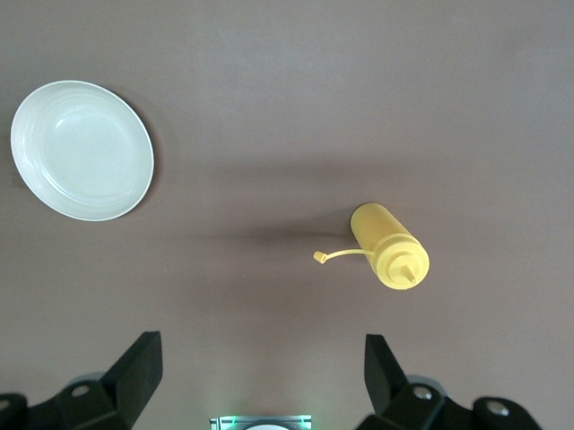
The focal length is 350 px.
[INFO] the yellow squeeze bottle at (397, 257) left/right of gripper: right
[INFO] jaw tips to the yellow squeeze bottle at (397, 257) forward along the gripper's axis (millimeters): 221
